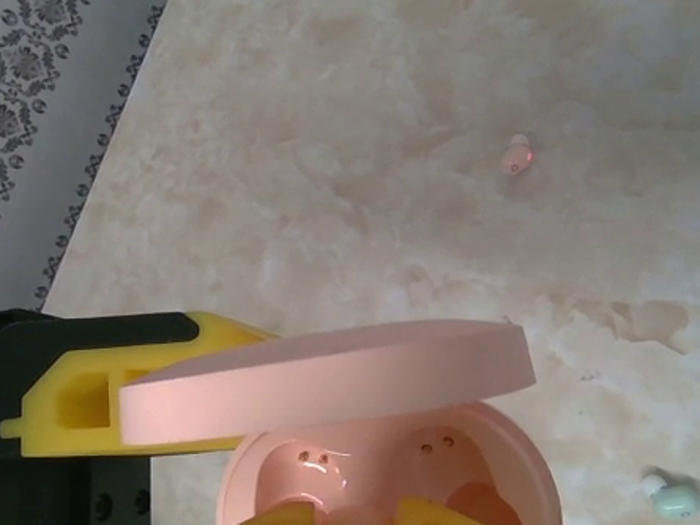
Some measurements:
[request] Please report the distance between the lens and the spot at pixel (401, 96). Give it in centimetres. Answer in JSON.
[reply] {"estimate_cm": 46.5}
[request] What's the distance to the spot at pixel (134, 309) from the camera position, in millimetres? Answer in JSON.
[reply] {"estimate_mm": 542}
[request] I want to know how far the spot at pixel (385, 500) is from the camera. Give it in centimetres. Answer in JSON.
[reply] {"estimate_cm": 9.8}
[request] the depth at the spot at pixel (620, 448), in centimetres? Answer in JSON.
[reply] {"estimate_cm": 33.1}
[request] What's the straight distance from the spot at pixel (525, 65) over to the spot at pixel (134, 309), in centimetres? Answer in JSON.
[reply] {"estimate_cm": 37.2}
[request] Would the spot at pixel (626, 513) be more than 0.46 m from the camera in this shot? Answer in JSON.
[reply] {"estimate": false}
